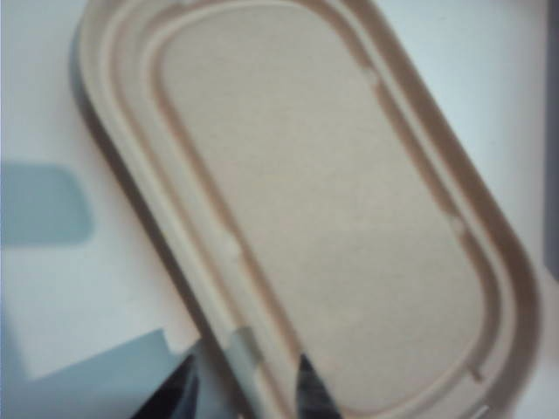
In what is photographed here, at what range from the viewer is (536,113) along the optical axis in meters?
0.209

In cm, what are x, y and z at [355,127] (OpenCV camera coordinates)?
(2.8, -3.3, 15.9)

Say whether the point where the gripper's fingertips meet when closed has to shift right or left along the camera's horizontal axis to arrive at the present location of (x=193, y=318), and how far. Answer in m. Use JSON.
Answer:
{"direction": "left", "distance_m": 0.021}

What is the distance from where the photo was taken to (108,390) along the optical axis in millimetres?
116

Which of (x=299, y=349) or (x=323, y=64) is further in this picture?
(x=323, y=64)

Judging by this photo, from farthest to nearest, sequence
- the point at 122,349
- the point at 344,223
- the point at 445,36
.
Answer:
the point at 445,36
the point at 344,223
the point at 122,349

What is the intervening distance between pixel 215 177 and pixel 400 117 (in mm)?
84

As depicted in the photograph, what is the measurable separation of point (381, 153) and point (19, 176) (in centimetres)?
12.6

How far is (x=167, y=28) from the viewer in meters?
0.140

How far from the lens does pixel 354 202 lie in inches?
5.95

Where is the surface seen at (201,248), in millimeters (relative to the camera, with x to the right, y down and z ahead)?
(-28, 12, 129)

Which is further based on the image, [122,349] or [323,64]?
[323,64]

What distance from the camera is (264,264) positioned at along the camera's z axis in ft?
0.444

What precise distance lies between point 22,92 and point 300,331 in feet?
0.384

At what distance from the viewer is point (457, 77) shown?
193 millimetres

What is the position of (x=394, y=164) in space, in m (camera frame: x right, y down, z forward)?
(0.044, -0.019, 0.162)

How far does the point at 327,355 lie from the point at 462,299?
6.2 cm

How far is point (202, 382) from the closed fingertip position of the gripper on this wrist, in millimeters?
39

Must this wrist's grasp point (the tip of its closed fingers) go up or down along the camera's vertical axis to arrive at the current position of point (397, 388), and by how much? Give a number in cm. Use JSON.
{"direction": "down", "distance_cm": 2.6}

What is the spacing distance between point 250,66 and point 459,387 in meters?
0.144

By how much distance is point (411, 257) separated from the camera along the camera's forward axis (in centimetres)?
15.5

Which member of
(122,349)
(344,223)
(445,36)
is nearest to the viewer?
(122,349)

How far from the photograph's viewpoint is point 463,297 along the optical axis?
0.523 feet

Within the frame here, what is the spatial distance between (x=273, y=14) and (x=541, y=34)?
0.166 metres

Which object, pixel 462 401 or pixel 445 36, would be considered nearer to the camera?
pixel 462 401

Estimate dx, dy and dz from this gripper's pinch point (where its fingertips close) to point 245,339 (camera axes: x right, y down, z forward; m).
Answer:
(-0.004, 0.004, 0.033)

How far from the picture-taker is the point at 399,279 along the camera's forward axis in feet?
0.496
